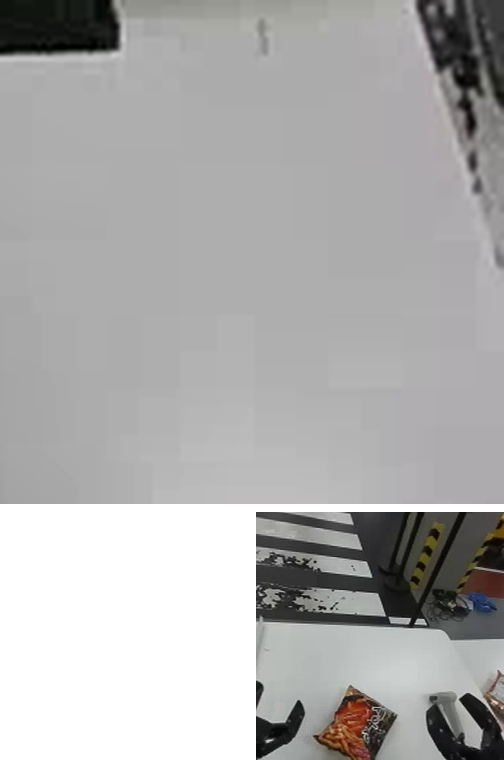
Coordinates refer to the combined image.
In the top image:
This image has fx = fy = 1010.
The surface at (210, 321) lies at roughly 47.1 centimetres from the camera.
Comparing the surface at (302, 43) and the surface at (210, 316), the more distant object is the surface at (302, 43).
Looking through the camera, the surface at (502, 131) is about 208.9 centimetres away.
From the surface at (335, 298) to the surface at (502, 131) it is 165.7 centimetres.
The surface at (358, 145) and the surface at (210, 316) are 14.8 centimetres apart.
